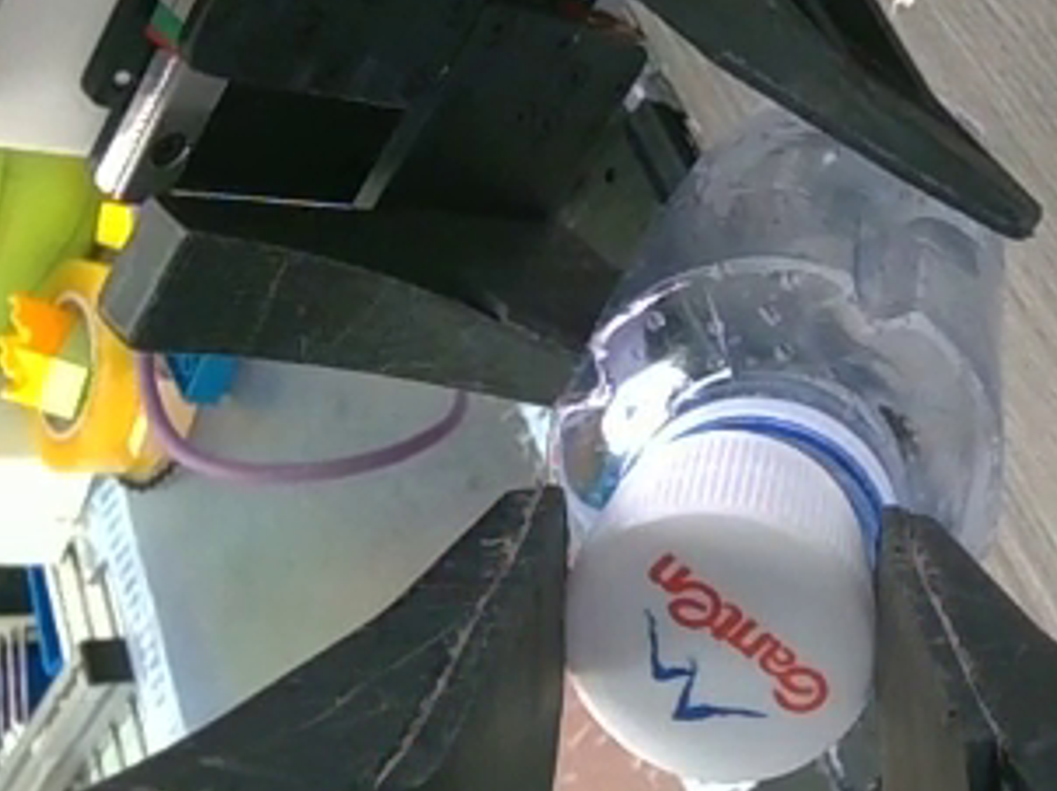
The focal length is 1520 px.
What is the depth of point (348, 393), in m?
0.725
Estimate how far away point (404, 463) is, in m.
0.689
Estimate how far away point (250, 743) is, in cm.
8.5
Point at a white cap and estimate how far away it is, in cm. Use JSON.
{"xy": [726, 572], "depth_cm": 13.1}
